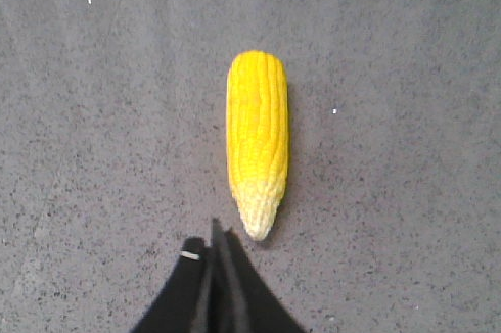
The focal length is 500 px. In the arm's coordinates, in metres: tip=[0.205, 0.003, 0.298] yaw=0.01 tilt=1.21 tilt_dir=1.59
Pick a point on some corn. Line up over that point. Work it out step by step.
Corn: at (256, 104)
Spot straight below the gripper: below the image
Gap right in the image ≈ 0.028 m
Gap up in the image ≈ 0.236 m
Image right, in the arm's axes = (cos(yaw), sin(yaw)) = (cos(0.01), sin(0.01)) = (1.000, 0.010)
Image up, in the arm's axes = (-sin(yaw), cos(yaw)) = (-0.010, 1.000)
Move = gap right × image right + gap up × image up = 0.028 × (1.000, 0.010) + 0.236 × (-0.010, 1.000) = (0.026, 0.236) m
New position = tip + move = (0.205, 0.003) + (0.026, 0.236) = (0.231, 0.239) m
Distance to move = √(0.026² + 0.236²) = 0.237 m
Already lined up (within 0.02 m)? 0.237 ≥ 0.02, so no
